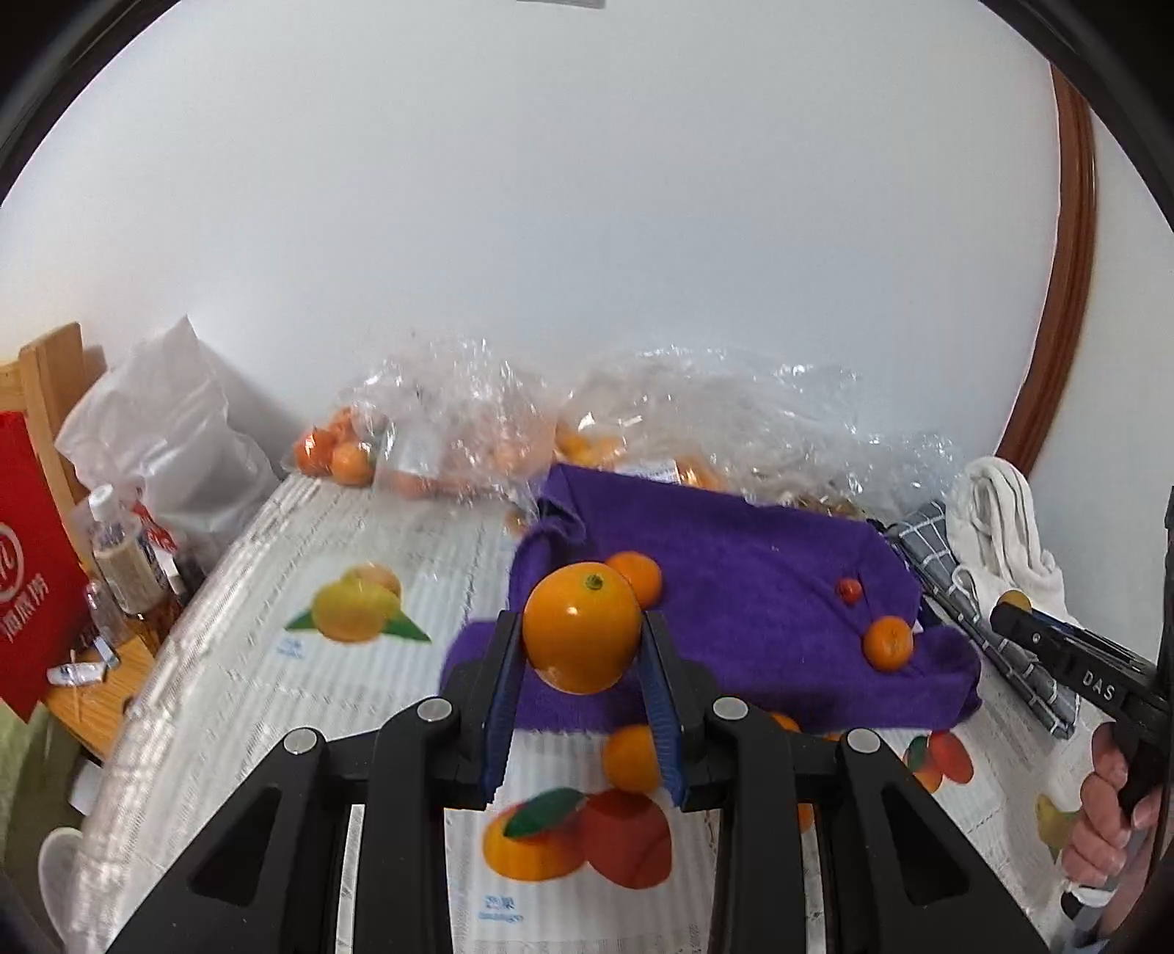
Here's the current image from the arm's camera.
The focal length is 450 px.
[request] Would an on-camera flash light the orange at [580, 617] more strongly than the dull yellow fruit at [348, 610]?
[reply] Yes.
[request] With only leftward moves allowed in the camera's view, which of the dull yellow fruit at [348, 610] or the orange at [580, 617] should be moved to close the gap between them?
[reply] The orange.
[request] If the robot kept only the right half of the image, would the dull yellow fruit at [348, 610] still be visible?
[reply] No.
